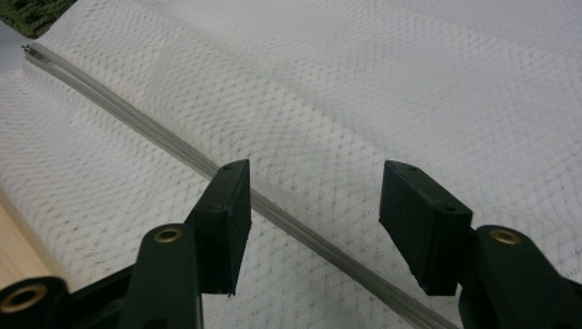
The real-world distance between the surface at (293,255) and the zipper at pixel (137,124) is approximately 13 cm.
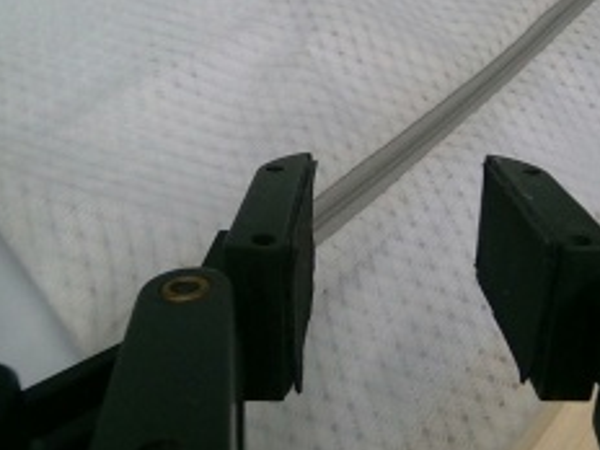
The real-world distance between the surface at (391,215) and the grey zipper at pixel (487,86) is approximately 6 cm.
